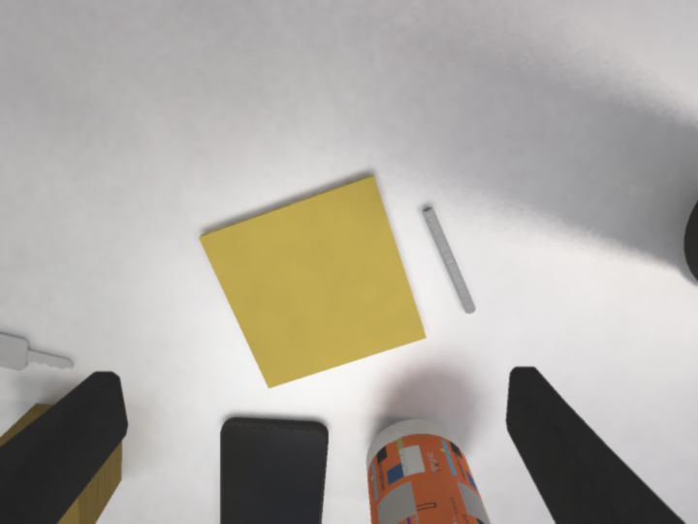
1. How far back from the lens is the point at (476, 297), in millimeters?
283 millimeters
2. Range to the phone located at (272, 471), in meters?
0.308 meters
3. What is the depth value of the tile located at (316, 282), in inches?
10.6 inches
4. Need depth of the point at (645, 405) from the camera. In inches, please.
12.2 inches
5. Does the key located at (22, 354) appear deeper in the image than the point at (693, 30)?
yes
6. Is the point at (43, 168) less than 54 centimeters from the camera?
yes
